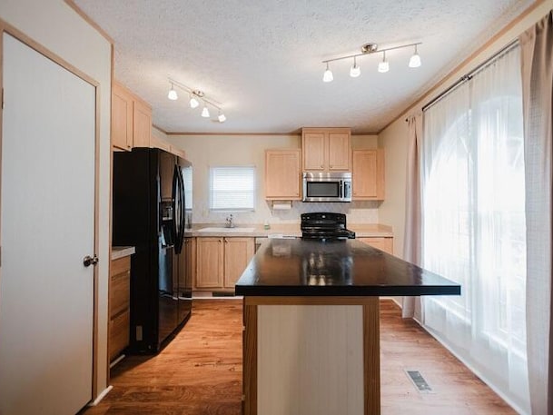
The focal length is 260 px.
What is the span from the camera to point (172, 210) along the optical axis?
259 cm

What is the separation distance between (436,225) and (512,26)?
63.0 inches

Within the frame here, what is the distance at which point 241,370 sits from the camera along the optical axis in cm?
210

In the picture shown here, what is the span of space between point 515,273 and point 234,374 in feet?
6.84

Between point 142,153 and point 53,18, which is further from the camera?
point 142,153

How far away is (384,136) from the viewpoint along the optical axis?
4.01 m

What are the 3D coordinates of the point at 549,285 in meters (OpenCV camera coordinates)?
(1.35, 0.38, 1.25)

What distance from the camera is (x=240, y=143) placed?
433cm

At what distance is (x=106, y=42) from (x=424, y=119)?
9.50 ft

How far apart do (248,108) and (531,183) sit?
2764 mm

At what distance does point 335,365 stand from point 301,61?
2.16m

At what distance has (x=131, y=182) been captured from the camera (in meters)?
2.36

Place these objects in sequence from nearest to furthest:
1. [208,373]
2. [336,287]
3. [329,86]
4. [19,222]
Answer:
[336,287], [19,222], [208,373], [329,86]

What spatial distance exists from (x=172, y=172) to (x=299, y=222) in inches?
89.5

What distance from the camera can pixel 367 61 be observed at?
7.06ft

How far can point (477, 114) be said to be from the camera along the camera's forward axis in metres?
1.93

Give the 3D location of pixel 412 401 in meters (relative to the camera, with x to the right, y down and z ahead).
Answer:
(0.92, 1.30, 1.72)

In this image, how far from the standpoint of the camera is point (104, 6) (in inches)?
63.4

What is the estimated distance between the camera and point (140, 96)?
9.46 ft

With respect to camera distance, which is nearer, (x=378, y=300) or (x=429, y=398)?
(x=378, y=300)

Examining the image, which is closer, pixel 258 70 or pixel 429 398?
pixel 429 398

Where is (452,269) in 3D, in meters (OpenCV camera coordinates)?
(1.56, 0.55, 2.26)

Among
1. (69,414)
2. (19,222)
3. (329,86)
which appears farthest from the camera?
(329,86)
